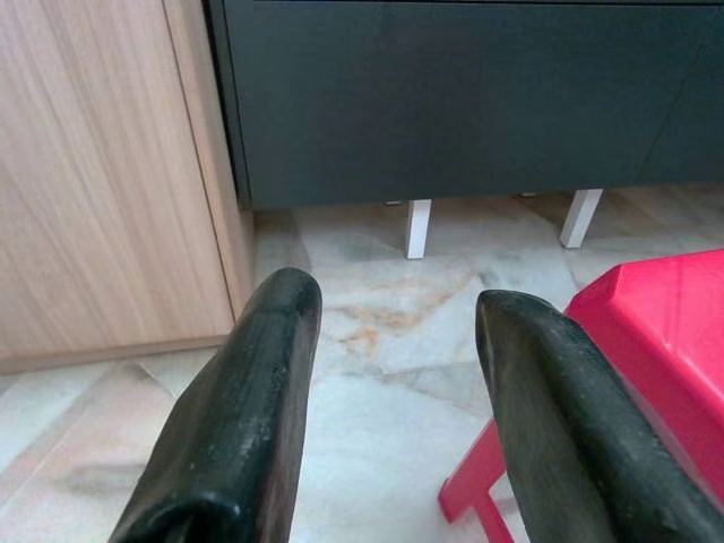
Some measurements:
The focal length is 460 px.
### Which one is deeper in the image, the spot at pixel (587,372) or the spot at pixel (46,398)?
spot at pixel (46,398)

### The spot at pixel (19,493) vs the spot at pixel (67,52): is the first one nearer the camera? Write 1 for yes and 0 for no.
0

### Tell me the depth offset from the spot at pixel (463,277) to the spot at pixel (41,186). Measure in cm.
-49.3

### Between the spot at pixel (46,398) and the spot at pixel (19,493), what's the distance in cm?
15.3

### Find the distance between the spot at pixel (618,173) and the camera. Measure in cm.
90.0

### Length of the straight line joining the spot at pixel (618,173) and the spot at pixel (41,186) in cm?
94.7

